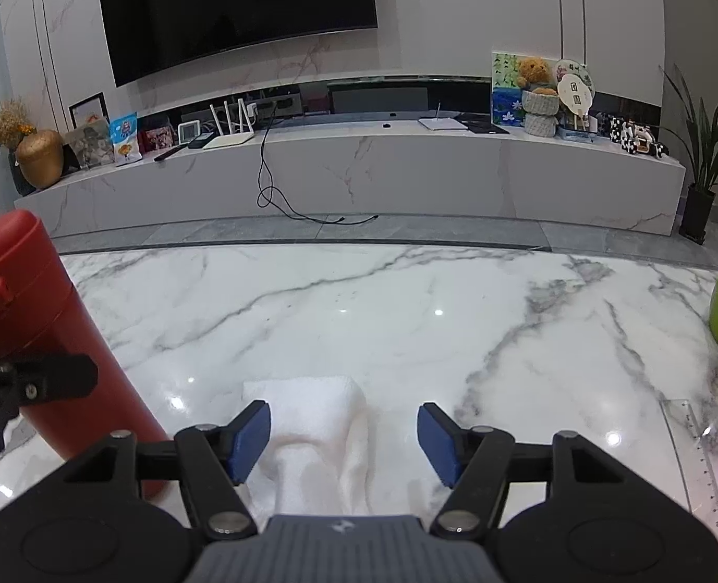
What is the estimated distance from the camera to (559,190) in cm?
118.3

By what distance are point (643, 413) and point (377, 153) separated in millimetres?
1176

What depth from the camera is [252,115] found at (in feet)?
4.612

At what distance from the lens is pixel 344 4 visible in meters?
1.078

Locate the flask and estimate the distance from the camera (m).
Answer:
(34, 330), 0.109 m

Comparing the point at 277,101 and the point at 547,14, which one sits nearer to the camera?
the point at 547,14

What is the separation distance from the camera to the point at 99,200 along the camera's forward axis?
4.920 ft

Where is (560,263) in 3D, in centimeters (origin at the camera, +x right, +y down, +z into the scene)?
(19.9, -3.0, 34.9)

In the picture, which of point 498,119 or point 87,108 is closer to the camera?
point 498,119

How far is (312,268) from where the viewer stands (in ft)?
1.222

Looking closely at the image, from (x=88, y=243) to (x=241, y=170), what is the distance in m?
0.899

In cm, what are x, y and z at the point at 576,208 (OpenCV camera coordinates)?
(76.6, -30.1, 120.1)

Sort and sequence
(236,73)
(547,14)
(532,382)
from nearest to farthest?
(532,382), (547,14), (236,73)

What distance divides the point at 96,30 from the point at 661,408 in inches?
86.83

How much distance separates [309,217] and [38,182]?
1.602 meters

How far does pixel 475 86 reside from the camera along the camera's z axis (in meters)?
1.281

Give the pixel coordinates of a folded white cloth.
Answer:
(316, 419)

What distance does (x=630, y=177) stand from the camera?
3.559 feet

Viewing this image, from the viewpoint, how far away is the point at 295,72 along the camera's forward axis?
52.29 inches

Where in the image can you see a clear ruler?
(707, 466)
